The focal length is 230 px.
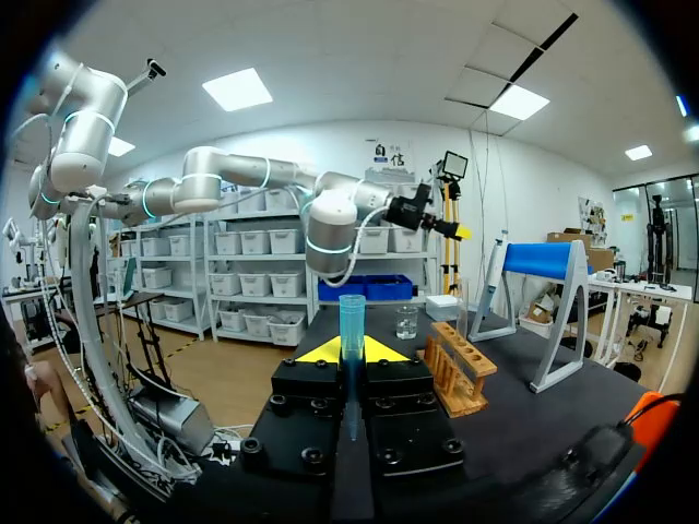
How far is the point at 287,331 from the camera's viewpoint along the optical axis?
1.96 metres

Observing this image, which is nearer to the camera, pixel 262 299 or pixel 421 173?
pixel 262 299

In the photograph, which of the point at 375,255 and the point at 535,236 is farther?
the point at 535,236

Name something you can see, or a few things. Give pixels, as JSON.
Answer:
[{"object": "beaker", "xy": [406, 322]}, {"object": "wooden rack", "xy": [457, 370]}]

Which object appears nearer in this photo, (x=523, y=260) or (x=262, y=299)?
(x=523, y=260)

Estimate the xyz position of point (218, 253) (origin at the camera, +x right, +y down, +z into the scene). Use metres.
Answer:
(-1.441, -0.015, 2.156)

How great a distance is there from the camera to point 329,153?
2.58 meters

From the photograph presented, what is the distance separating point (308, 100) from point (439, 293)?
245.7 centimetres

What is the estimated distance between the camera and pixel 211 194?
0.52 metres

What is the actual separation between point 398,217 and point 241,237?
206.4 cm

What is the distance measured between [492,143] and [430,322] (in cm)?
307.6

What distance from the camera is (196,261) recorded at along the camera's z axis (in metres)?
2.28

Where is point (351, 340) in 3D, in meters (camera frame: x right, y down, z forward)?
(-0.001, 0.037, 0.096)

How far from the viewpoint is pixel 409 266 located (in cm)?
260.5

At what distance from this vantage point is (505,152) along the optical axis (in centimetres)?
256.2

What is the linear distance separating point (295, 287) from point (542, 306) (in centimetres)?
292.7

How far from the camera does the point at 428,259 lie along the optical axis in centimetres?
248.2

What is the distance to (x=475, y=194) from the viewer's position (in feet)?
8.41
